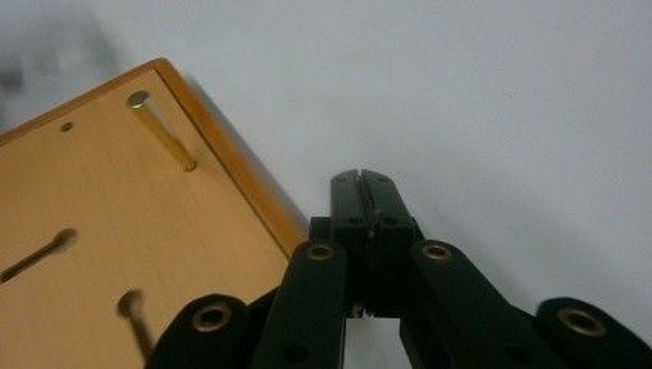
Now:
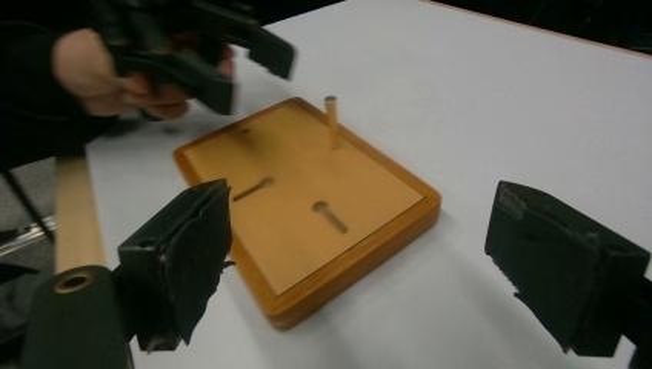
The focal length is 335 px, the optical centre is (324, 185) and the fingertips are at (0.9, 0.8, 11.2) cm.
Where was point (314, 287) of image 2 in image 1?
out of view
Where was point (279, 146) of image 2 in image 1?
[105, 161]
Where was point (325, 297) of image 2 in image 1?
out of view
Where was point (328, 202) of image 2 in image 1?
[146, 292]
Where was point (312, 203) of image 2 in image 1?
[122, 294]
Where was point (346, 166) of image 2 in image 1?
[197, 210]
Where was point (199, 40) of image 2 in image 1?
out of view
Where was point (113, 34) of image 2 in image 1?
out of view
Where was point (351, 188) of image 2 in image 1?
[192, 261]
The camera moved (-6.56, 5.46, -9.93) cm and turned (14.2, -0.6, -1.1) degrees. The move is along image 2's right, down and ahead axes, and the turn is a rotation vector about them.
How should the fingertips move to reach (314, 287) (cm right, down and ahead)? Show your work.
Same point in image 1: out of view, so can't triangulate
Depth ≈ 16.5 cm
Right of the camera = (x − centre x) × depth ÷ focal length = (314 − 324) × 16.5 ÷ 335 = -0.5 cm
Down from the camera = (y − centre y) × depth ÷ focal length = (287 − 185) × 16.5 ÷ 335 = 5.0 cm
From the fingertips = (right, down, depth) − fingertips = (-0.5, 5.0, 16.5) − (0.9, 0.8, 11.2) = (-1.4, 4.2, 5.3) cm
Between the fingers? no
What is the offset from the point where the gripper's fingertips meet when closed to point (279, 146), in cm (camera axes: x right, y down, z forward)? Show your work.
Same point in image 1: (105, 161)
Lens distortion: small
With the camera's turn undone = (105, 161) rotated by (-14.2, 0.6, 1.1) degrees = (107, 240)
Shift in x = 107 − 279 = -172 px
Pixels from centre = 107 − 324 = -217 px
Depth = (focal length × move right − pixels from centre × move ahead) ÷ shift = (335 × (-6.56) − (-217) × (-9.93)) ÷ (-172) = (-2197.6 − 2154.81) ÷ (-172) = -4352.41 ÷ (-172) = 25.3 cm
Right of the camera = (x − centre x) × depth ÷ focal length = (279 − 324) × 25.3 ÷ 335 = -3.4 cm
Down from the camera = (y − centre y) × depth ÷ focal length = (146 − 185) × 25.3 ÷ 335 = -2.9 cm
From the fingertips = (right, down, depth) − fingertips = (-3.4, -2.9, 25.3) − (0.9, 0.8, 11.2) = (-4.3, -3.7, 14.1) cm
Between the fingers? no
